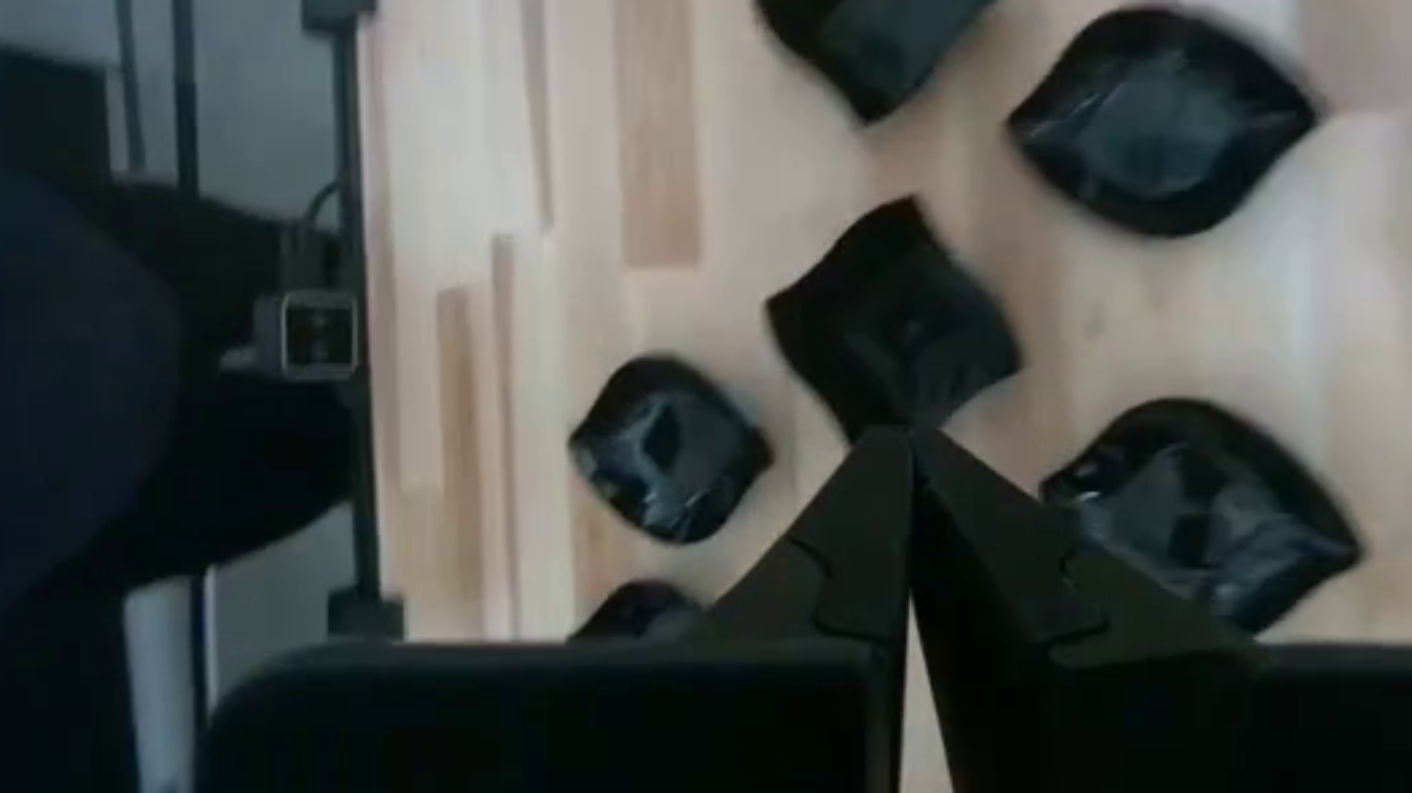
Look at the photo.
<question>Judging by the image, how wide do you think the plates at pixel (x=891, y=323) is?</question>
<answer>8.0 cm.</answer>
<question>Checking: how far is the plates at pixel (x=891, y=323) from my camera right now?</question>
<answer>35.9 cm.</answer>
